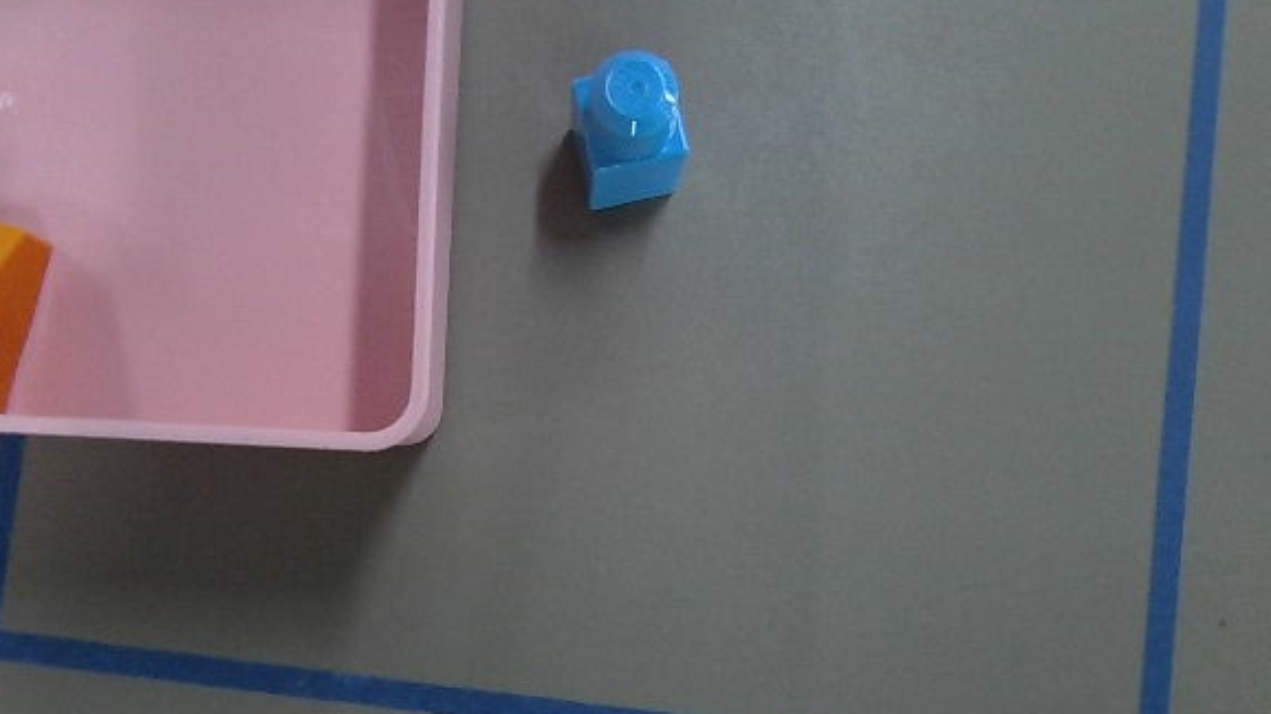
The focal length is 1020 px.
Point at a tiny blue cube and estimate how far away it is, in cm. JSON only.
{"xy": [626, 117], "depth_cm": 30.0}
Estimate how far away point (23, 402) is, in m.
0.344
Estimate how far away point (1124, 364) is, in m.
0.350
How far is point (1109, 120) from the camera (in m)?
0.357
